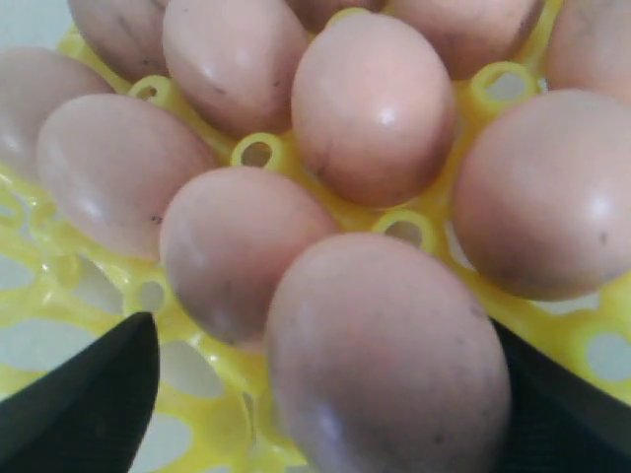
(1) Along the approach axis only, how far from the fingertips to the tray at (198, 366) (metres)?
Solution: about 0.012 m
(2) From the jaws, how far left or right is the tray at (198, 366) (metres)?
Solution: 0.032 m left
